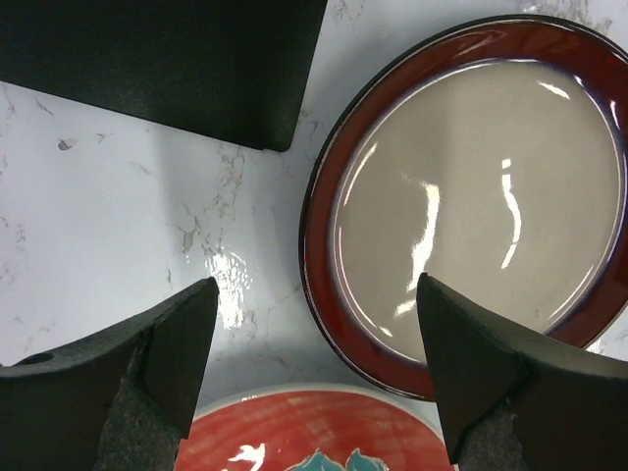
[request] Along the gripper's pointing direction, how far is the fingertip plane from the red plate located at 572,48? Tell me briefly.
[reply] It's 9.6 cm.
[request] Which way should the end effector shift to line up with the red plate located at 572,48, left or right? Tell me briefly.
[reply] From what I can see, right.
